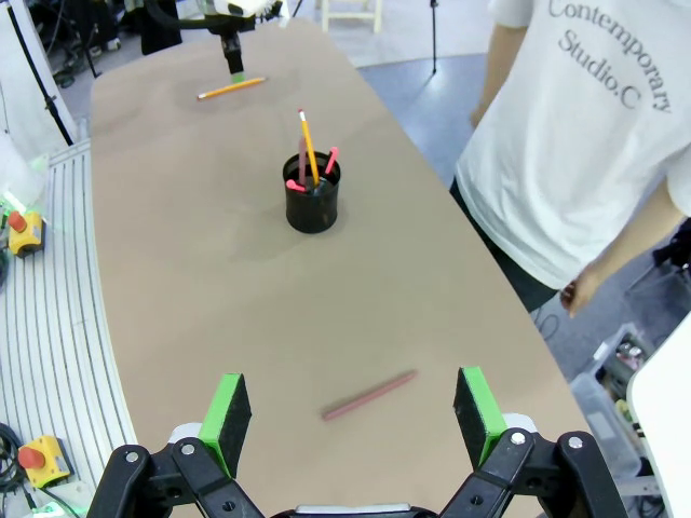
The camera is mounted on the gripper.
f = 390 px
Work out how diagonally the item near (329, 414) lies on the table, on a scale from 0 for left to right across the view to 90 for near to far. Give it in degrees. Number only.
26

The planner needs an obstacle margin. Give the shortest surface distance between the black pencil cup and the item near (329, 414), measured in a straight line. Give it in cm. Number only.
24.1

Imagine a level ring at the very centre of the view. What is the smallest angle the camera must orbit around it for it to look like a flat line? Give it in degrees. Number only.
61

